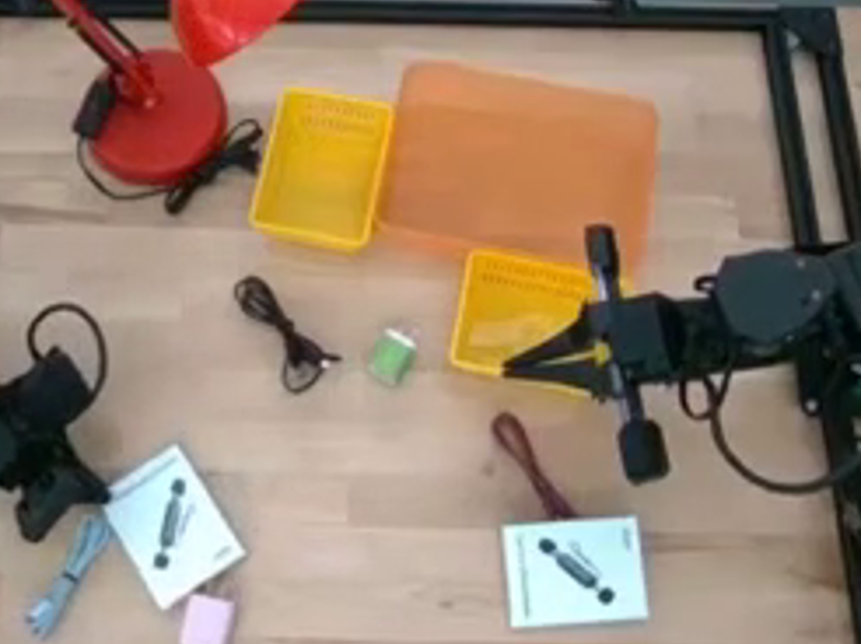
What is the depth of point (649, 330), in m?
0.74
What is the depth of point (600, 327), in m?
0.81
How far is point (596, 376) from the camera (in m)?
0.80
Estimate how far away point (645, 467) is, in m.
0.77
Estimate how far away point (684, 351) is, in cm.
78.0
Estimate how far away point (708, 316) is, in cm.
79.1
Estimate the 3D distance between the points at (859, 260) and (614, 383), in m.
0.19
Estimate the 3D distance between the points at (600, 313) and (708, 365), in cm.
8.3
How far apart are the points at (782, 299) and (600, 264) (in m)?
0.14
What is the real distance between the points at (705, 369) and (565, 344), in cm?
9.9
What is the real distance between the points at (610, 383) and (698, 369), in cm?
6.2
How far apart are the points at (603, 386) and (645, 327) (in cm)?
8.0
